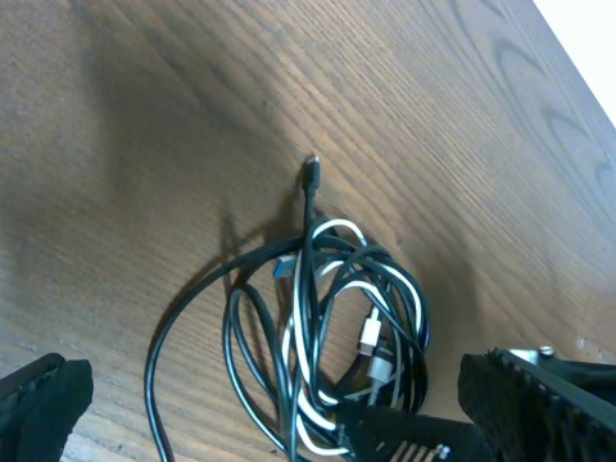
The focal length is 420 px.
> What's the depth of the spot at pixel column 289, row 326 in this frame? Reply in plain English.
About 24.5 centimeters from the camera.
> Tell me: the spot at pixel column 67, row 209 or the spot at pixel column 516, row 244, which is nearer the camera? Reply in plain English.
That's the spot at pixel column 67, row 209.
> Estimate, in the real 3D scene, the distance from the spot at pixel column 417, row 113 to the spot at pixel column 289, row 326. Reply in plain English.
~19.9 centimeters
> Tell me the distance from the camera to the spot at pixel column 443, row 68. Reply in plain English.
36.0 centimeters from the camera.
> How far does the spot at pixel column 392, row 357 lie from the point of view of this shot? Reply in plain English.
29.1 centimeters from the camera.
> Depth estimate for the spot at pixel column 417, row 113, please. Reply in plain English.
I'd say 33.5 centimeters.
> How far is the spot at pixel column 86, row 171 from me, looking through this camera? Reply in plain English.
Close to 18.5 centimeters.
